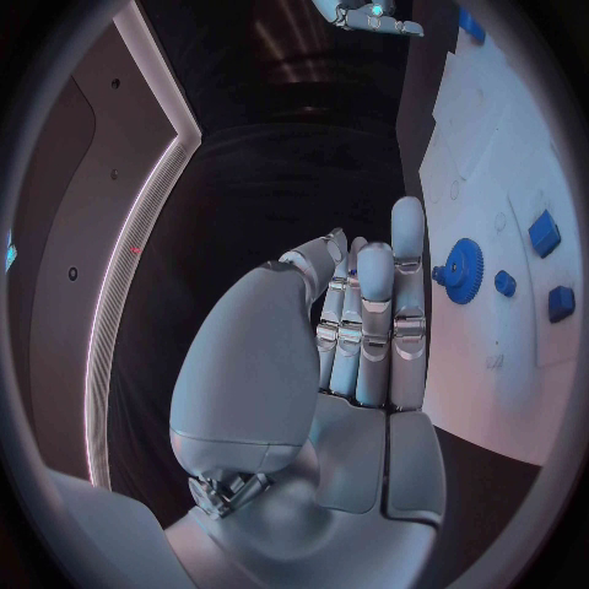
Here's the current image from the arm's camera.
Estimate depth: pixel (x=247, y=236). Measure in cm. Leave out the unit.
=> 72.6
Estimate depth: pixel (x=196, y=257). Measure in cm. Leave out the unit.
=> 78.2
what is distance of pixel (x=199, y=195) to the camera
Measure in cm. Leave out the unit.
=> 92.6
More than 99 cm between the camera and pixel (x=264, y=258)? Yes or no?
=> No.
